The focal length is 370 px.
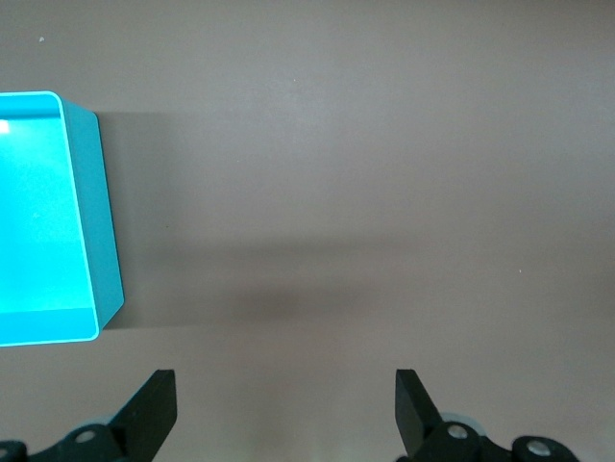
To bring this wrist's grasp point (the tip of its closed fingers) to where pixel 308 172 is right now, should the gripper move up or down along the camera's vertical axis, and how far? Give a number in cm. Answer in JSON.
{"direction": "up", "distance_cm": 15.8}

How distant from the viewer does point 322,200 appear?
58.6 centimetres

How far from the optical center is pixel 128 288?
23.55 inches

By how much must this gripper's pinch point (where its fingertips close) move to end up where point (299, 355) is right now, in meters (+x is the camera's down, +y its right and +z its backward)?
(0.144, -0.009, -0.474)

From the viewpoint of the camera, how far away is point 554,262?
62.8 cm

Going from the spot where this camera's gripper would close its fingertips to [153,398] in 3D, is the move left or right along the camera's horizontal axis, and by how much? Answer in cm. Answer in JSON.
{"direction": "left", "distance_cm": 4.5}

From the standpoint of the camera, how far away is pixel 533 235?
61.6cm

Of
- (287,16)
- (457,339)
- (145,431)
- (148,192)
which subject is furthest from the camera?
(457,339)

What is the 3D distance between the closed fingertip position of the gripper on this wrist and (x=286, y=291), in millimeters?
451

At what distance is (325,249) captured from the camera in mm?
602

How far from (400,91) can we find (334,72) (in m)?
0.102

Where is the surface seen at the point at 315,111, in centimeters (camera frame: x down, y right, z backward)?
(-18.6, 0.8, -55.7)

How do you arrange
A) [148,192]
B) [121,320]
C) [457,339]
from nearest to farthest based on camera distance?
[148,192] < [121,320] < [457,339]

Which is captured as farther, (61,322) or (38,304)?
(38,304)

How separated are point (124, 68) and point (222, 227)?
26.7 cm

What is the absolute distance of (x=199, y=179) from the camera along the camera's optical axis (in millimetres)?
569

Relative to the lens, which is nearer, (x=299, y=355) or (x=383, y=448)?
(x=299, y=355)

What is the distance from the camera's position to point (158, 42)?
1.727ft

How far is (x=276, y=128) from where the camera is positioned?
55.9cm

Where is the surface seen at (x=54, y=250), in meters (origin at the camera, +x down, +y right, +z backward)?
(0.024, -0.401, -0.578)

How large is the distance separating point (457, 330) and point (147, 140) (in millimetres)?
593

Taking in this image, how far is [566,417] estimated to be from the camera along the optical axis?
694mm

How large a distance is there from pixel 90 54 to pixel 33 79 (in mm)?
91

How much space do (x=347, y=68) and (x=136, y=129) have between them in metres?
0.324

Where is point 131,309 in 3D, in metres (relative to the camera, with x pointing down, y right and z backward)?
(0.121, -0.293, -0.606)

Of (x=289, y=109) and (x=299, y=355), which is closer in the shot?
(x=289, y=109)

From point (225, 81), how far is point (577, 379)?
79.7 cm
